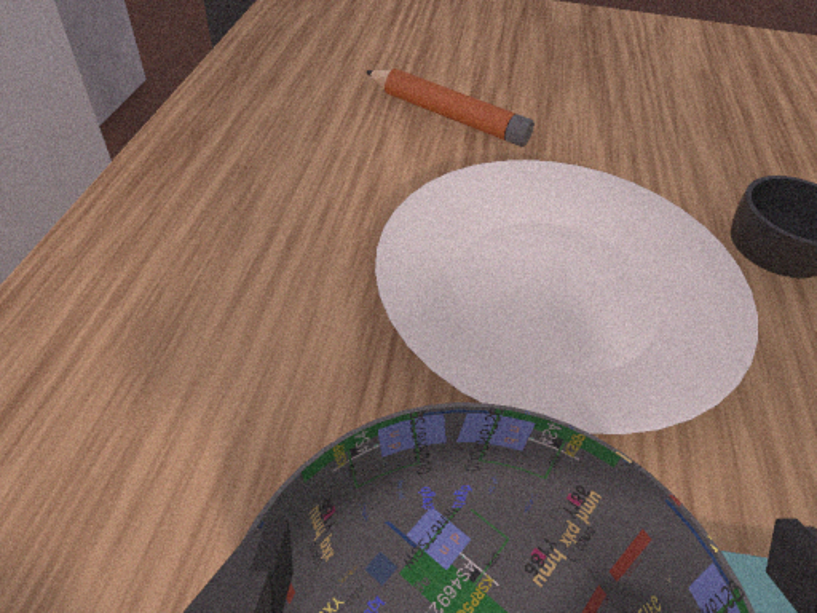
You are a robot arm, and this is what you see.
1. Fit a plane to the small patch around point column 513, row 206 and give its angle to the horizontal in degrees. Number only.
24
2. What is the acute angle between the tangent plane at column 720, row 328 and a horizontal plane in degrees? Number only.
20
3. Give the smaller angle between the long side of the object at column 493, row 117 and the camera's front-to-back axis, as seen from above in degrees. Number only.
60
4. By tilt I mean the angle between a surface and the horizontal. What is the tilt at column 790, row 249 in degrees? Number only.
88
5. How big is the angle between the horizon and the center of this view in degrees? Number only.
48
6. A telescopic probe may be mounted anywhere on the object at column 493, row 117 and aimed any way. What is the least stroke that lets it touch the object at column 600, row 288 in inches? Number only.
1.4
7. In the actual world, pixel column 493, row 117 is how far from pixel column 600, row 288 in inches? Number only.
5.7
